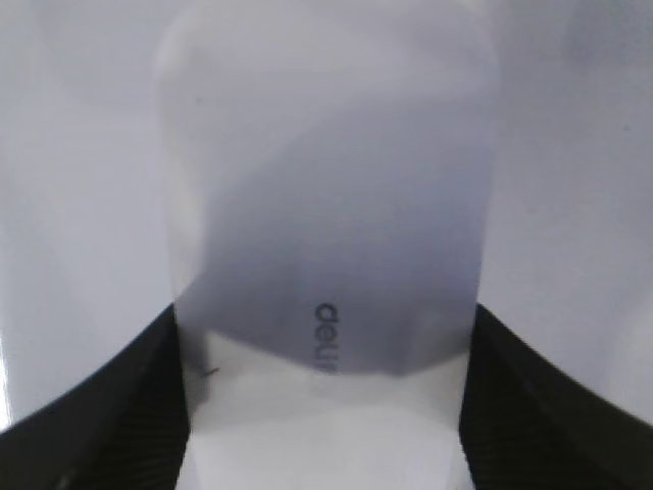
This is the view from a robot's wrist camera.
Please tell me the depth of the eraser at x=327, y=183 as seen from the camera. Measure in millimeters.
Estimated at 92 millimeters.
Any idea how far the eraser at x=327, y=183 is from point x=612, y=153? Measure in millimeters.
It comes to 263 millimeters.
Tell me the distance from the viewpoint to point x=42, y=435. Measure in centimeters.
Point x=42, y=435 sits about 6.9 centimeters away.
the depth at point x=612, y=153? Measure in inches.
Roughly 11.6 inches from the viewpoint.
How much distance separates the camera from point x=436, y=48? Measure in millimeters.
About 87 millimeters.
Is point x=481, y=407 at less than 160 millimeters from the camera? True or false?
true
